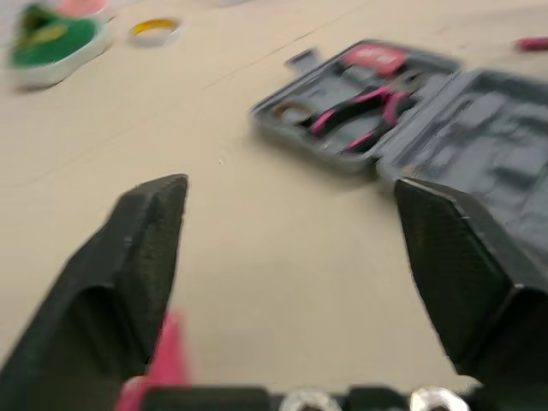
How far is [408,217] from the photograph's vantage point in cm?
9.1

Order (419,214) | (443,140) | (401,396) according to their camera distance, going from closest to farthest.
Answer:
(401,396)
(419,214)
(443,140)

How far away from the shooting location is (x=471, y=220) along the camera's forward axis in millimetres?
66

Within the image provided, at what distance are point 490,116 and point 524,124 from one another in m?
0.029

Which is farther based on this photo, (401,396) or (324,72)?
(324,72)

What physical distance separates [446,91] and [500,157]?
84mm

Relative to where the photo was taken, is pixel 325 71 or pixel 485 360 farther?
pixel 325 71

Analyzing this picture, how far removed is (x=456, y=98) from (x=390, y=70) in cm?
7.0

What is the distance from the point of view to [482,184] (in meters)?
0.250

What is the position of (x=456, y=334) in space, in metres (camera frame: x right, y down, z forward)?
(0.038, 0.027, 0.068)

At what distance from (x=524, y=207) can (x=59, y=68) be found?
0.523 m

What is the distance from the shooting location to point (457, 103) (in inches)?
12.07

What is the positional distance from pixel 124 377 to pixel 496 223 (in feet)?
0.259

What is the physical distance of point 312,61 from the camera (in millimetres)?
394

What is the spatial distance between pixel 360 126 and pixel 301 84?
3.27 inches

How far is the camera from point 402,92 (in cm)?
31.1

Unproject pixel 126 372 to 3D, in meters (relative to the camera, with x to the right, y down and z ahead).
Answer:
(-0.029, 0.033, 0.066)

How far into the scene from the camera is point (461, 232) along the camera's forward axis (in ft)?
0.217

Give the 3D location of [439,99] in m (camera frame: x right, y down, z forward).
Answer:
(0.151, -0.095, 0.302)

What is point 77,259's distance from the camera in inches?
2.37

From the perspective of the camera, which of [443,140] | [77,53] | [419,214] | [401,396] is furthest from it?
[77,53]

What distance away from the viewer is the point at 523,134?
0.286 m

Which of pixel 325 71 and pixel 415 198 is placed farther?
pixel 325 71
